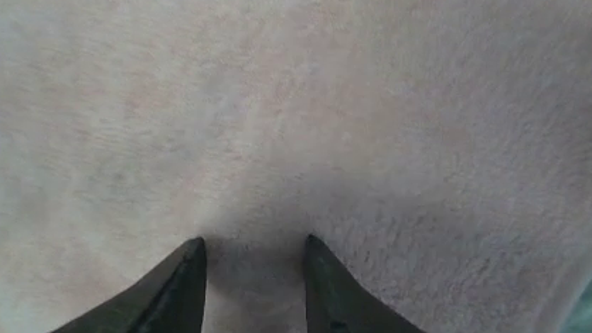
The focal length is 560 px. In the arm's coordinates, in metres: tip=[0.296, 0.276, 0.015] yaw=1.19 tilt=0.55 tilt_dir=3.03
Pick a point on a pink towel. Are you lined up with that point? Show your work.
Pink towel: pixel (234, 19)
Spot straight below the gripper: (254, 252)
Offset right in the picture ~ -0.003 m
Offset up in the picture ~ 0.060 m
Picture right, in the arm's axes = (cos(yaw), sin(yaw)) = (cos(1.19), sin(1.19)) = (0.372, 0.928)
Picture up, in the arm's axes = (-sin(yaw), cos(yaw)) = (-0.928, 0.372)
Move = offset right * picture right + offset up * picture up = -0.003 * (0.372, 0.928) + 0.060 * (-0.928, 0.372) = (-0.057, 0.020) m
New position = tip + move = (0.296, 0.276) + (-0.057, 0.020) = (0.239, 0.296) m
Length of the move = sqrt((-0.057)**2 + 0.020**2) = 0.060 m
Lined up (within 0.02 m)? 0.060 >= 0.02, so no
